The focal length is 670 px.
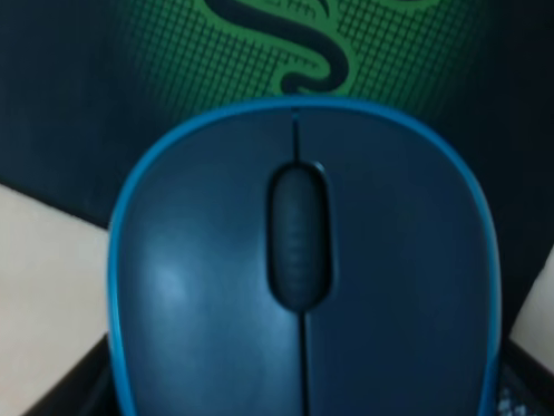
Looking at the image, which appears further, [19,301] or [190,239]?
[19,301]

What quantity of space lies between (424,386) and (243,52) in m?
0.200

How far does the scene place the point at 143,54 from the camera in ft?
0.902

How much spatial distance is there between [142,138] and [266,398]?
7.98 inches

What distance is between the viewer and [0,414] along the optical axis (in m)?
0.301

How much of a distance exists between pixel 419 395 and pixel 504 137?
19.7cm

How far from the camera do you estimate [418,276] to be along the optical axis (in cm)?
9.8

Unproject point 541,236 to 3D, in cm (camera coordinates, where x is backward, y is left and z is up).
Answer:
(-27.5, -10.7, -1.2)

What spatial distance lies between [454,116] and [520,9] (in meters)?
0.047

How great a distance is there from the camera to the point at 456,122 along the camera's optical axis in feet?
0.888

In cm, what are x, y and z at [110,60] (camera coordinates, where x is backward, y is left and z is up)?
(-27.6, 6.8, 6.0)

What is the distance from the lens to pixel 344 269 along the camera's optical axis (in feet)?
0.319

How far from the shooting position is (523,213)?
274 mm

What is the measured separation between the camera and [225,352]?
9.3cm

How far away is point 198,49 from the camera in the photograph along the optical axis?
0.896 feet

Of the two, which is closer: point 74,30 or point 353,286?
point 353,286
